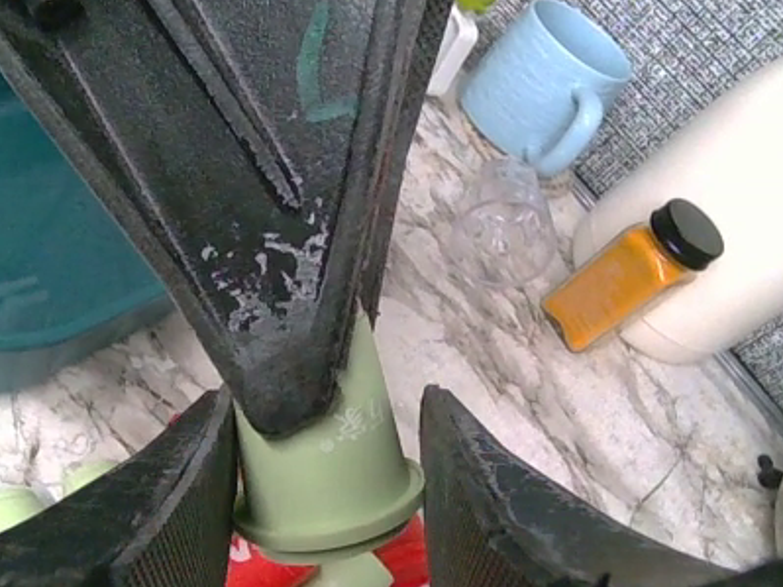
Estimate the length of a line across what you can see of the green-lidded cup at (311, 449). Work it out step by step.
Real size: about 2.8 cm
Endpoints: (241, 474), (393, 421)
Size in the image = sqrt((393 - 241)^2 + (474 - 421)^2) = 161 px
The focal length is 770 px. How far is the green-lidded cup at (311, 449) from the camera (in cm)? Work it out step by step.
Distance = focal length * real size / size in the image = 770 * 2.8 / 161 = 13.4 cm
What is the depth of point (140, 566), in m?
0.073
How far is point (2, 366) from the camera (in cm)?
27.0
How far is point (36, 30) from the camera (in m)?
0.112
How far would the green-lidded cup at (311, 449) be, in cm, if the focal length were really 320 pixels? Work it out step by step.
Distance = focal length * real size / size in the image = 320 * 2.8 / 161 = 5.6 cm
